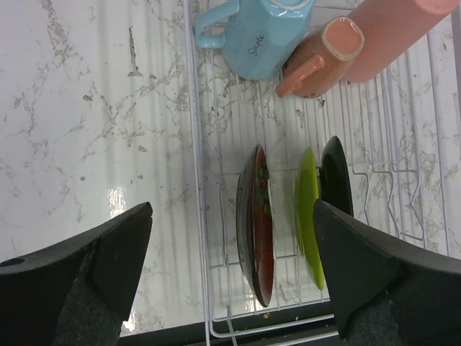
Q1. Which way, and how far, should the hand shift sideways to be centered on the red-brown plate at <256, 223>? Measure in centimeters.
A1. Right 1.8 centimeters.

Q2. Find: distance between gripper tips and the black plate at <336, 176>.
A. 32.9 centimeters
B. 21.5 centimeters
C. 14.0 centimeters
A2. C. 14.0 centimeters

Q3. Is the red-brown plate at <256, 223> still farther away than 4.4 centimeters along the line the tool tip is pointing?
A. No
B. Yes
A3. A. No

